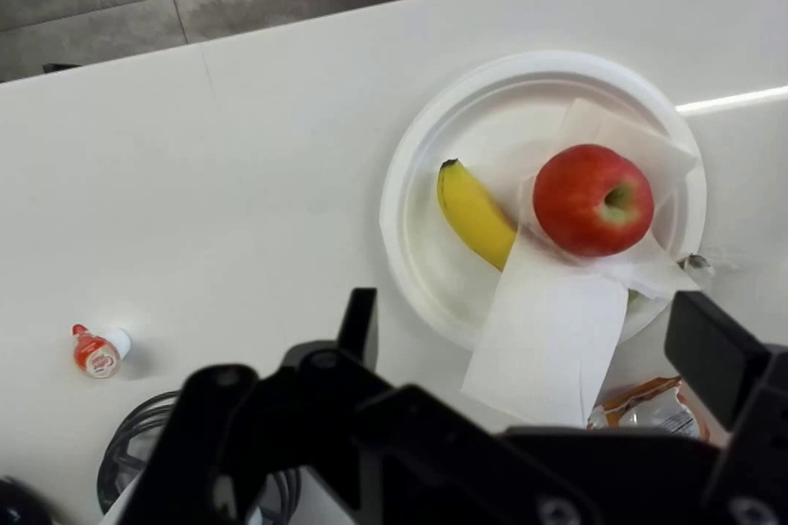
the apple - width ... 7.4 centimetres
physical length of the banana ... 7.4 centimetres
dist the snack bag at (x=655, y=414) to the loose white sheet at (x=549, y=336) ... 11.9 centimetres
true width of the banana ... 3.5 centimetres
